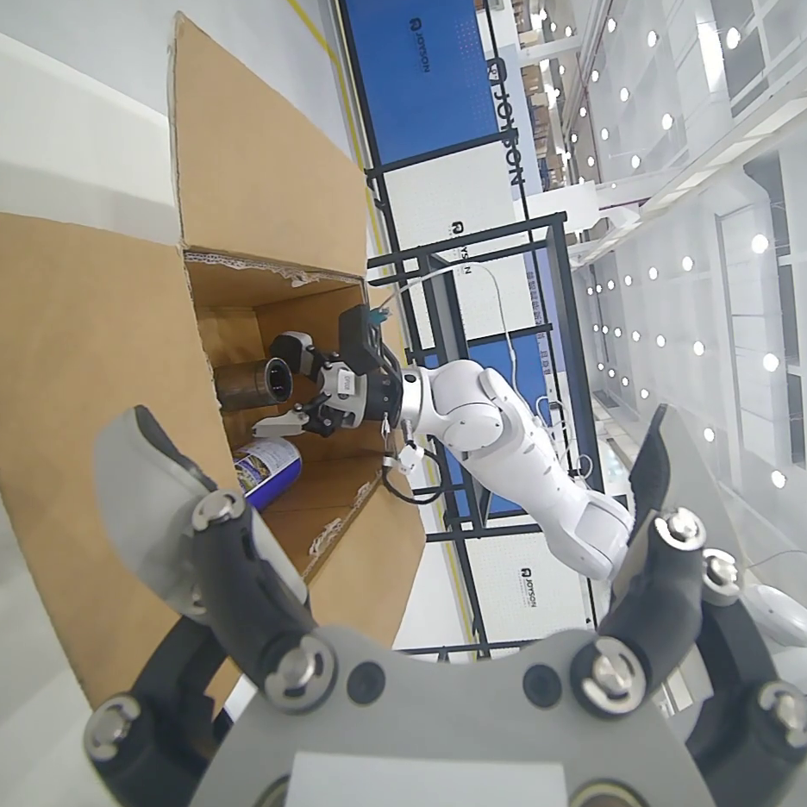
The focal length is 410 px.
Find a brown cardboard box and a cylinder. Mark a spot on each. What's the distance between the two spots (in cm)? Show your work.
Brown cardboard box: pixel (64, 327), depth: about 14.3 cm
Cylinder: pixel (259, 384), depth: about 42.6 cm
Difference across the image: about 6.2 cm
Depth difference = 42.6 - 14.3 = 28.3 cm
Total distance = sqrt(difference across the image^2 + depth difference^2) = sqrt(6.2^2 + 28.3^2) = 29.0 cm
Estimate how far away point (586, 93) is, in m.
5.100
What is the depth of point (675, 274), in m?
5.378
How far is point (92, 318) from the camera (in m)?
0.157
